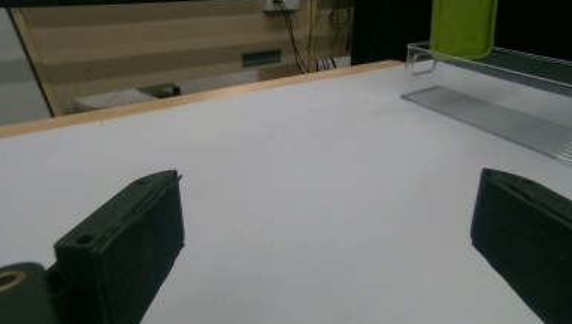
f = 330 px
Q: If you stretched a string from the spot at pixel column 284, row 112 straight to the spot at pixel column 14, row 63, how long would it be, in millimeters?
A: Roughly 1203mm.
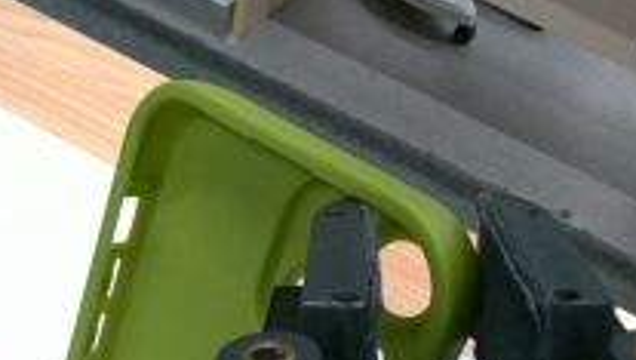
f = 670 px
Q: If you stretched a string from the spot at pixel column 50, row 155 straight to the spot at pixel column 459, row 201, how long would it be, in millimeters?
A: Roughly 1130mm.
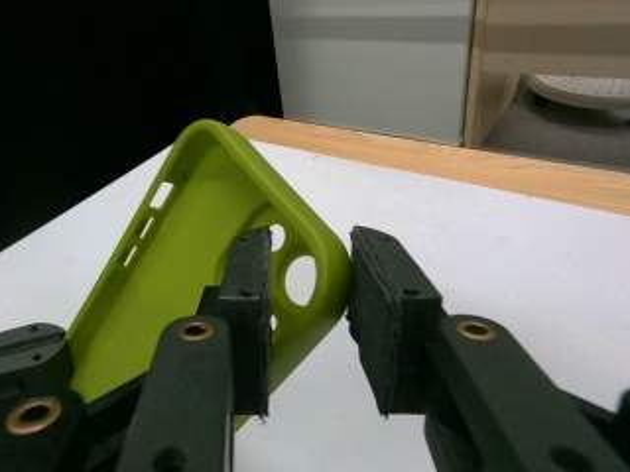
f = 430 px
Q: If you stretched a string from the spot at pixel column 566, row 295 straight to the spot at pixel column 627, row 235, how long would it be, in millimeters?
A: Roughly 81mm.
